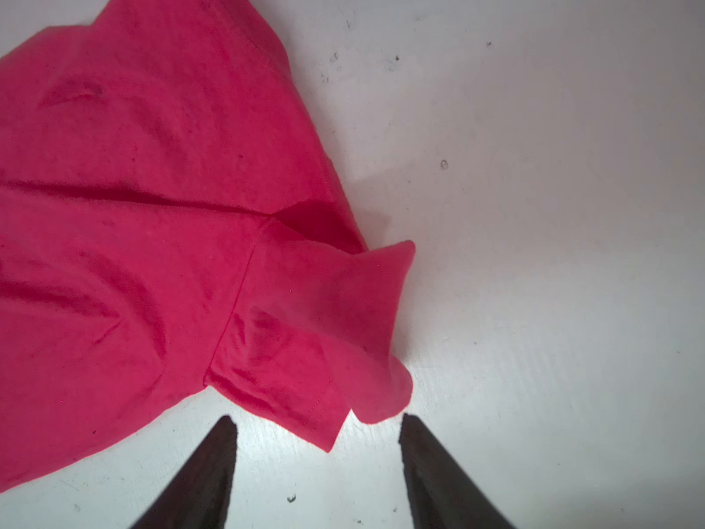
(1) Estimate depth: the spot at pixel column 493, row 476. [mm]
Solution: 198 mm
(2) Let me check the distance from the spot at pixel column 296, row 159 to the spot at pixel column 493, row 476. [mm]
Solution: 225 mm
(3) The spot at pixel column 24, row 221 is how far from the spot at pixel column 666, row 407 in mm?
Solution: 427 mm
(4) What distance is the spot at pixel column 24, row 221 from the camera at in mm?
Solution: 188 mm
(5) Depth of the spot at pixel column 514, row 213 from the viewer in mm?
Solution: 195 mm
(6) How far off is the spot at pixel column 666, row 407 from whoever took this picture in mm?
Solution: 191 mm
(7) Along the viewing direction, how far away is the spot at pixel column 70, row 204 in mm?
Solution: 185 mm
